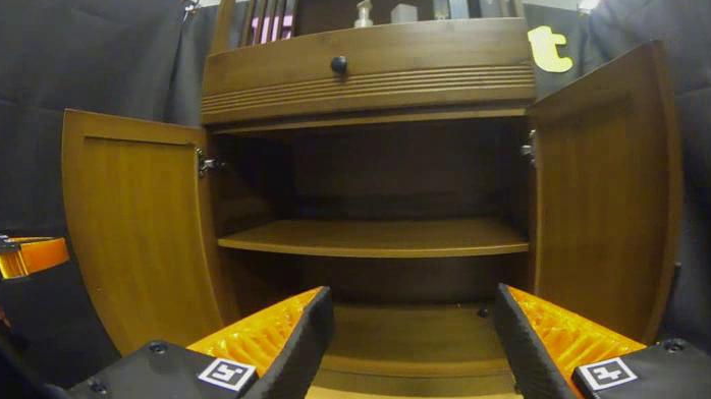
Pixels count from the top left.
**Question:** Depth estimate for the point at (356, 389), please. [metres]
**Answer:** Around 0.542 metres.

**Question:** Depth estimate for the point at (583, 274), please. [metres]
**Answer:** Around 0.274 metres.

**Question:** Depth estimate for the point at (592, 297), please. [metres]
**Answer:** Around 0.250 metres.

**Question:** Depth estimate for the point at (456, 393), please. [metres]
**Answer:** Around 0.489 metres.

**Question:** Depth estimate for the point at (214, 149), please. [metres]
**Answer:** Around 0.575 metres.

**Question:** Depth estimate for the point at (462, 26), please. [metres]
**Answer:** Around 0.407 metres.

